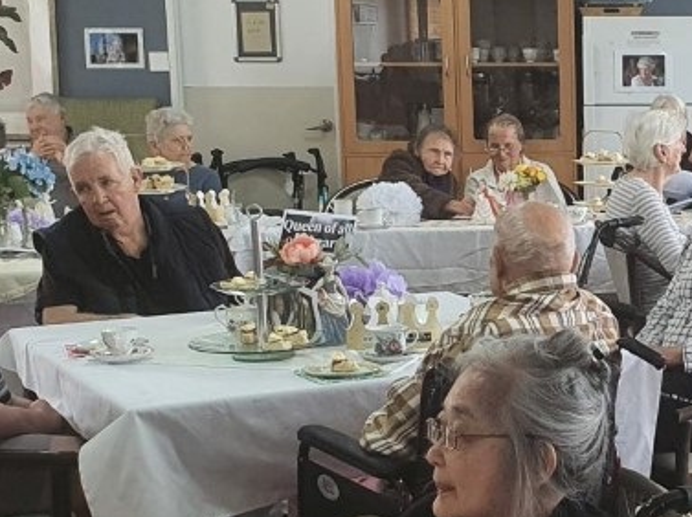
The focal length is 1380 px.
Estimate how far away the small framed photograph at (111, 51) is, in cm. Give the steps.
Edges: (84, 48), (145, 48)
Physical span ≈ 38.5 cm
Apparent span = 145 - 84 = 61 px
Distance = focal length · physical span / apparent span = 1380 · 38.5 / 61 = 871.0 cm
